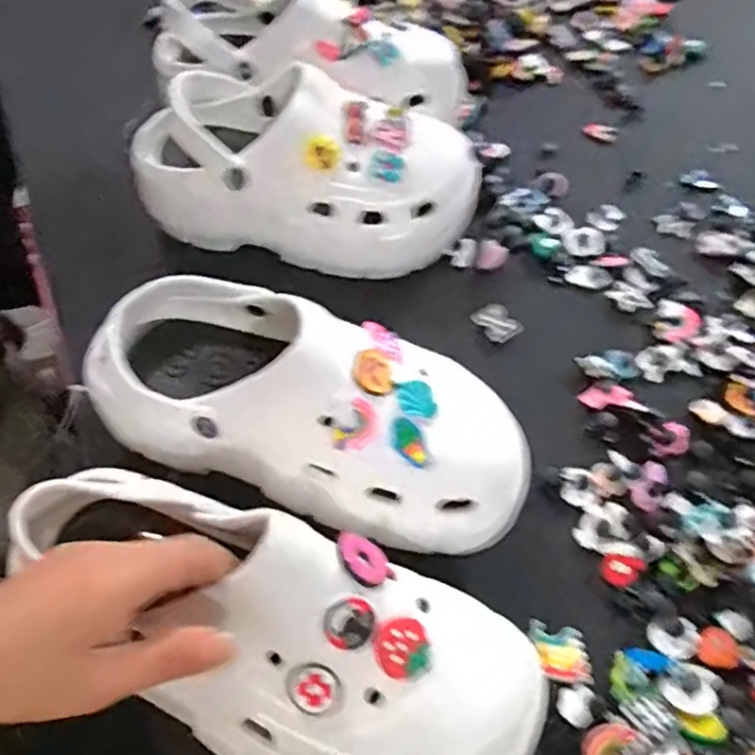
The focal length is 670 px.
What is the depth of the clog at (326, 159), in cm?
49.7
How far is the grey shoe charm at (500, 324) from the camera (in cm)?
48.8
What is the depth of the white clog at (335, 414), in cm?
39.1
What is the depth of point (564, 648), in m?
0.372
